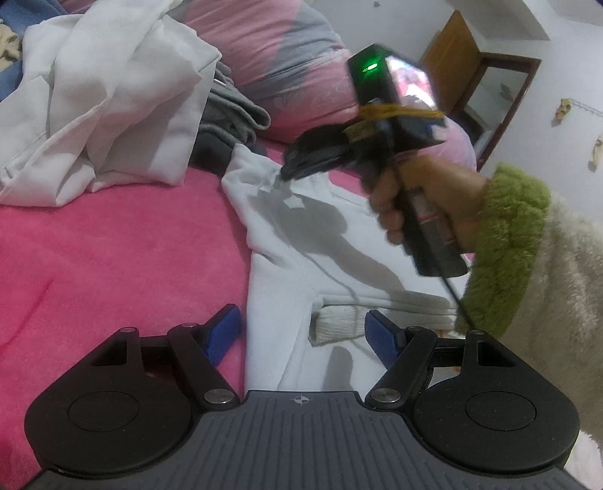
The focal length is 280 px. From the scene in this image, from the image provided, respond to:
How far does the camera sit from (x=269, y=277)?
162mm

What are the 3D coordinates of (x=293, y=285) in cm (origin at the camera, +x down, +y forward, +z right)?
(2.2, 16.1, -0.6)

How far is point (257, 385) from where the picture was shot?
107 mm

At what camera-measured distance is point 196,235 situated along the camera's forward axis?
0.18 metres

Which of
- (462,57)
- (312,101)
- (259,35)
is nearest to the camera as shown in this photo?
(259,35)

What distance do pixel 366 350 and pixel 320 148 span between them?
15.3 centimetres

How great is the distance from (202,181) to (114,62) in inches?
5.73

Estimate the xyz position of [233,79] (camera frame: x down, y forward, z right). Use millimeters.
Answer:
(-243, 347, -101)

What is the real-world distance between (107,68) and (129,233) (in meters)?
0.11

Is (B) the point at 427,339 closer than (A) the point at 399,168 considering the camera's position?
Yes

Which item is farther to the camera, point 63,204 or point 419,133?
point 419,133

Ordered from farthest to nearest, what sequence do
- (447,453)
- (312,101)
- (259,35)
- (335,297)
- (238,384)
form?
(312,101) > (259,35) > (335,297) > (238,384) > (447,453)

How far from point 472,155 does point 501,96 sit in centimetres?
218.2

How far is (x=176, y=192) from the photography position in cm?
21.4

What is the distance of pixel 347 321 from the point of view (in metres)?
0.16

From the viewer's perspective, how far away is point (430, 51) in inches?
66.11

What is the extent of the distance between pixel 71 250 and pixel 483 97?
318.1 centimetres

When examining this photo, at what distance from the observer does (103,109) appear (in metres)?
0.13

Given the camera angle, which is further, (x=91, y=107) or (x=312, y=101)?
(x=312, y=101)

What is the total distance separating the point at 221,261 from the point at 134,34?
0.605 ft

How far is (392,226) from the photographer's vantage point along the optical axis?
213 mm

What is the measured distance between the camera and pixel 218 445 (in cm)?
4.3

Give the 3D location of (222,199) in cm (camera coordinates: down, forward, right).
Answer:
(-4.4, 24.6, -7.3)
